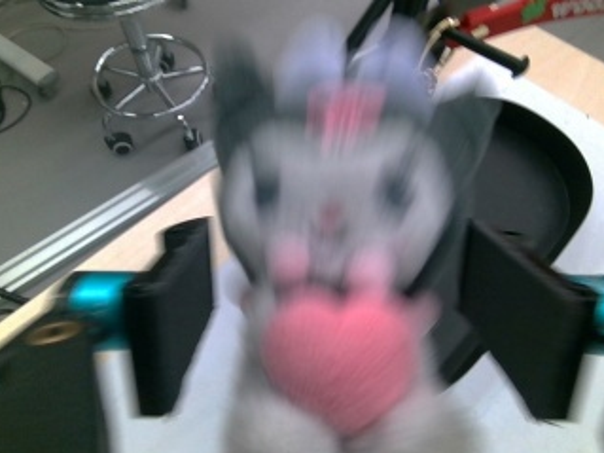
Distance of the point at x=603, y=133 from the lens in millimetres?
Looks like 398 mm.
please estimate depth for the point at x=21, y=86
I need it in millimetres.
It's roughly 1256 mm from the lens.
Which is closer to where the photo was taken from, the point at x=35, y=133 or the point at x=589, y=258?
It's the point at x=589, y=258.
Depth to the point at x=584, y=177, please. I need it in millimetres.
Roughly 340 mm from the viewpoint.
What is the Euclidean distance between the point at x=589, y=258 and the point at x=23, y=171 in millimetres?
My estimate is 1283 mm.
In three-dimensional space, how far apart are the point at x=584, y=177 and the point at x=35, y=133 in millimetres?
Around 1329 mm, point to point.
